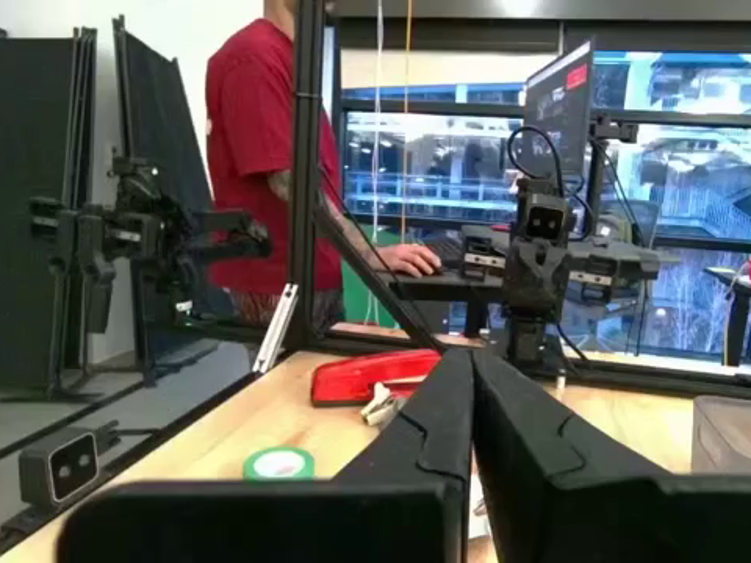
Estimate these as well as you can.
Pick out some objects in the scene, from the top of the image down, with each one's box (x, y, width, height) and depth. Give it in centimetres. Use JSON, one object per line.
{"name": "black folding panel", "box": [116, 23, 117, 337], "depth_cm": 282.1}
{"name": "red pencil case", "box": [311, 350, 130, 57], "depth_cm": 62.9}
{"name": "black camera", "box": [19, 427, 81, 81], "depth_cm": 39.8}
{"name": "green tape roll", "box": [243, 447, 71, 35], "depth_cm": 44.8}

